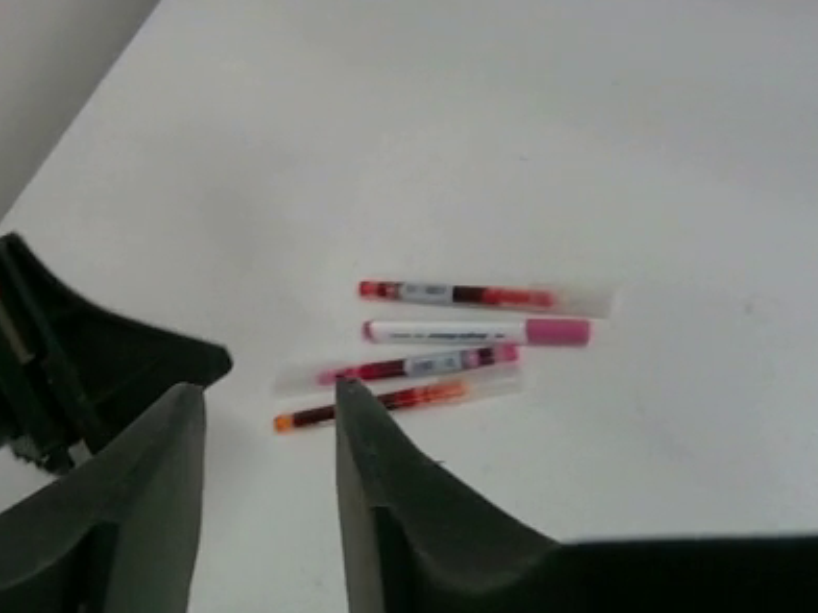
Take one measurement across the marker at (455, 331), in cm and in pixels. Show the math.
Actual size: about 12.0 cm
Opposite edges: (364, 331), (589, 331)
Size in the image = 589 - 364 = 225 px
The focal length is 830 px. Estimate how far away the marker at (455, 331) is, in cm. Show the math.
Distance from the camera = focal length * actual size / size in the image = 830 * 12.0 / 225 = 44.3 cm
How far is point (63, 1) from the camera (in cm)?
72.3
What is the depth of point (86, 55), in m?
0.757
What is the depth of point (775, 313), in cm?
36.6
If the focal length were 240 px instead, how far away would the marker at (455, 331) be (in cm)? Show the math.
Distance from the camera = focal length * actual size / size in the image = 240 * 12.0 / 225 = 12.8 cm
